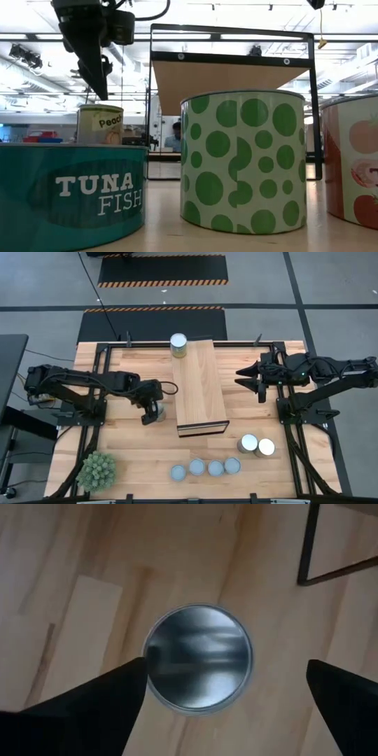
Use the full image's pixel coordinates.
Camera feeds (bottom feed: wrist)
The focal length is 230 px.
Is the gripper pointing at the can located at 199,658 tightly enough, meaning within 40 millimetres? Yep.
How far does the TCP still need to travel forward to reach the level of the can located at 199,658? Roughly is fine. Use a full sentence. Projected onto the approach axis, the distance from the fingertips to the can located at 199,658 comes to 23 millimetres.
